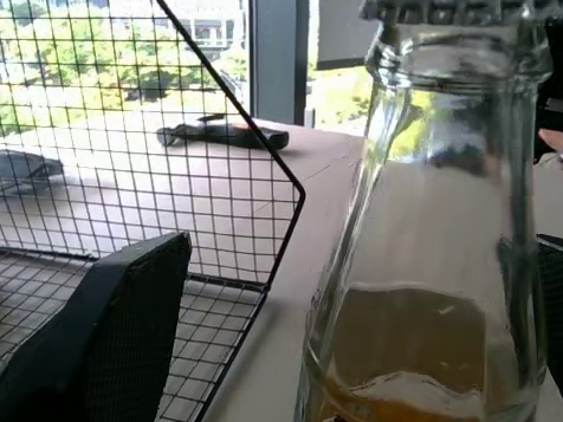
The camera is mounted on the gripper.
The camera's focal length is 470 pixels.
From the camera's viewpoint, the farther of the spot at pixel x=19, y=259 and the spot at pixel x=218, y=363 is the spot at pixel x=19, y=259.
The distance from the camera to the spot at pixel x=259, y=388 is 23 cm.
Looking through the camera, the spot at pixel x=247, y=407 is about 22 cm away.
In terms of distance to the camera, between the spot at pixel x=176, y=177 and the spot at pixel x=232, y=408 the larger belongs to the spot at pixel x=176, y=177.
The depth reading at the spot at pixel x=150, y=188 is 44 cm.
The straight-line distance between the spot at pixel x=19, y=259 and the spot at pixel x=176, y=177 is 17 cm.
